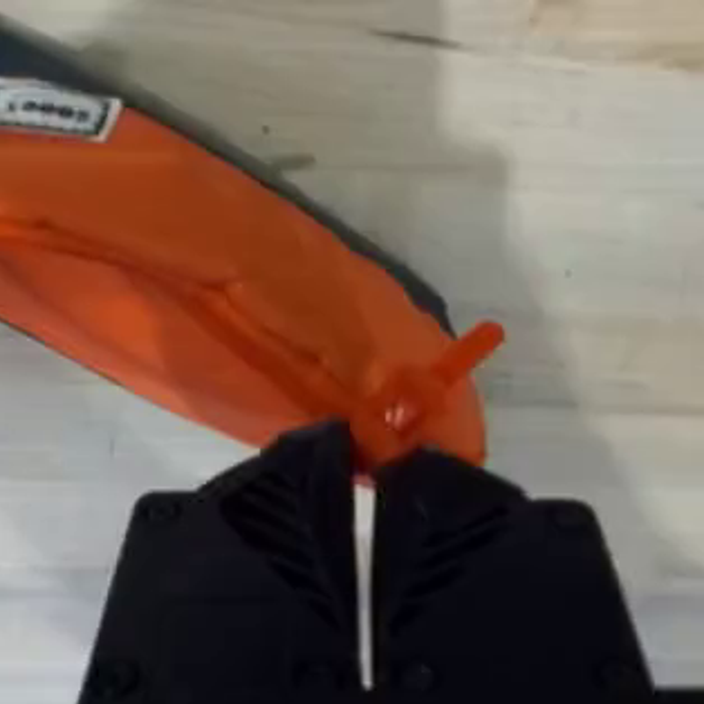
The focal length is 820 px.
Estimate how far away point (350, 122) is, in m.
0.28
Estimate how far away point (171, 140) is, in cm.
23.3
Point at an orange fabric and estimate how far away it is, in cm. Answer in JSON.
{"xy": [117, 243], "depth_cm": 21.1}
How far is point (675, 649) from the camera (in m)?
0.43
